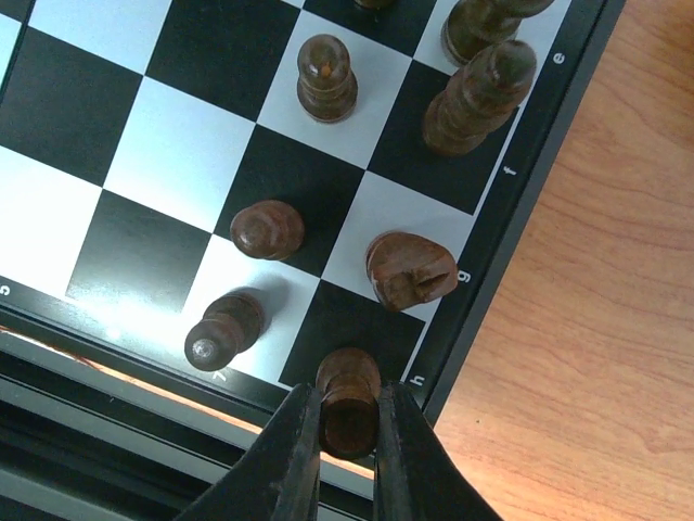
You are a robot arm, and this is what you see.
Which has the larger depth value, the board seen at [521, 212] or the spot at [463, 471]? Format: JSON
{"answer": "spot at [463, 471]"}
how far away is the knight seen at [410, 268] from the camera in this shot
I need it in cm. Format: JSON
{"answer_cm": 8.0}
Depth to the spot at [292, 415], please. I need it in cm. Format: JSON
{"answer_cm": 7.4}
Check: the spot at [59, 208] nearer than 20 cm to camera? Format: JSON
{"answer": true}
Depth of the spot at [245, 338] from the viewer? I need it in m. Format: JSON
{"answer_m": 0.102}
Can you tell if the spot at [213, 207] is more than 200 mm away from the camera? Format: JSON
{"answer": false}
